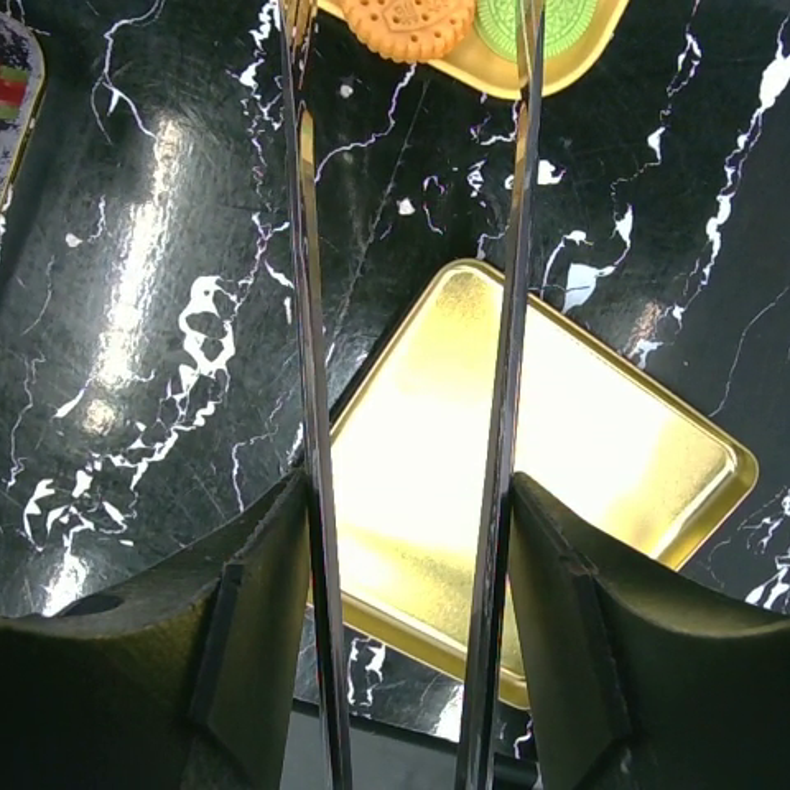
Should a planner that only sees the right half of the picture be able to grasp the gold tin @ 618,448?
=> yes
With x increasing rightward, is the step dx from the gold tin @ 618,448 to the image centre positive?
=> no
